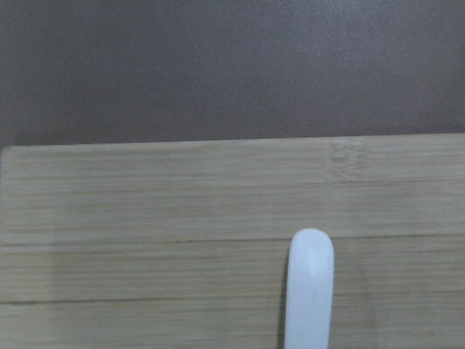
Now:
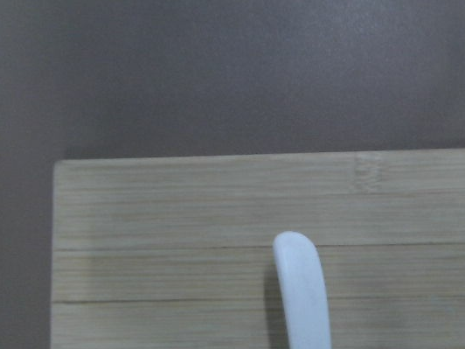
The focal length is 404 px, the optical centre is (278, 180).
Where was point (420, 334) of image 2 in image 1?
[402, 334]
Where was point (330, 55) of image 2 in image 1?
[307, 34]
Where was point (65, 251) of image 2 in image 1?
[13, 246]
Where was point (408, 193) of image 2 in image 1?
[389, 182]
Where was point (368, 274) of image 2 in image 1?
[346, 269]
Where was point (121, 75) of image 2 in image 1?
[78, 55]
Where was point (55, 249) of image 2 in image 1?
[1, 244]
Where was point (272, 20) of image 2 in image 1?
out of view
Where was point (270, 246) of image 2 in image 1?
[239, 239]
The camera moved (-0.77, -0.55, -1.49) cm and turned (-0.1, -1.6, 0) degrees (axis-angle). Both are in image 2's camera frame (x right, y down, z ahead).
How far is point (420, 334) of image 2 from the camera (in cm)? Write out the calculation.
Same point in image 1: (402, 334)
Lens distortion: small
Without the rotation = (402, 334) rotated by (0.1, 1.6, 0) degrees = (414, 335)
Parallax in x = 414 - 420 = -6 px, too small to triangulate
Depth: about 17.3 cm
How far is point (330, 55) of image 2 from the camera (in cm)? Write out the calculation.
Same point in image 1: (307, 34)
Lens distortion: small
Without the rotation = (307, 34) rotated by (0.1, 1.6, 0) degrees = (318, 33)
Parallax in y = 33 - 55 = -22 px
Pixels from centre = 33 - 180 = -147 px
Depth = (focal length * move down - pixels from centre * move ahead) / parallax = (404 * (-0.55) - (-147) * (-1.49)) / (-22) = (-222.2 - 219.03) / (-22) = -441.23 / (-22) = 20.1 cm
